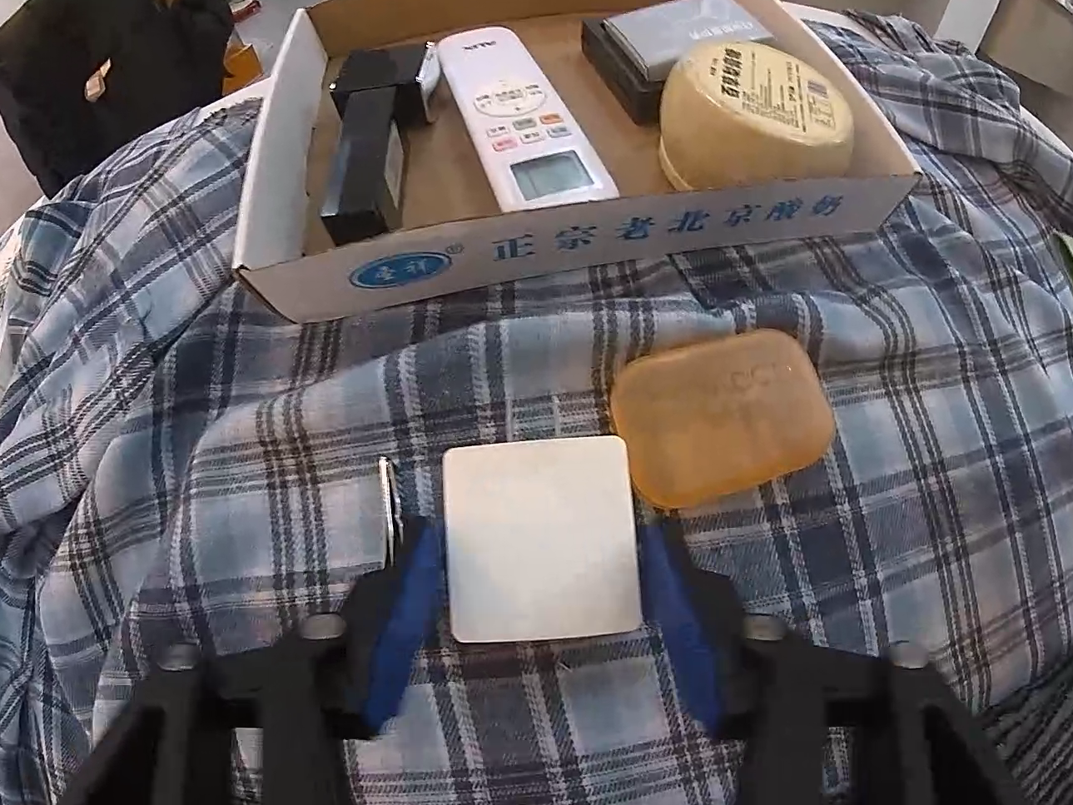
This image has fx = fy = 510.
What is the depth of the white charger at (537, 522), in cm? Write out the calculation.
Actual span ≈ 4.7 cm
Endpoints: (531, 440), (547, 640)
Apparent span = √((547 - 531)² + (640 - 440)²) = 201 px
Depth = focal length × actual span / apparent span = 510 × 4.7 / 201 = 11.9 cm
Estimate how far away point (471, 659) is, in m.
0.124
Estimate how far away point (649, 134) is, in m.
0.193
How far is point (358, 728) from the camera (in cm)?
6.1
